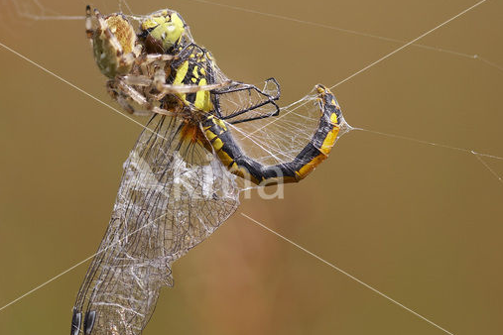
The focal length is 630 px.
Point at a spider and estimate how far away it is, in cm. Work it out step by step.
Location: (141, 57)
Edges: (85, 9), (184, 95)
Size in the image = √((184 - 85)² + (95 - 9)²) = 131 px
True size ≈ 1.2 cm
Depth = focal length · true size / size in the image = 630 · 1.2 / 131 = 5.8 cm
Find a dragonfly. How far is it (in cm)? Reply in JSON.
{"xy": [174, 167], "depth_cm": 6.4}
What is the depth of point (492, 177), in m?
0.081
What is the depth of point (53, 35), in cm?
8.7
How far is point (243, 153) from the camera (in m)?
0.063
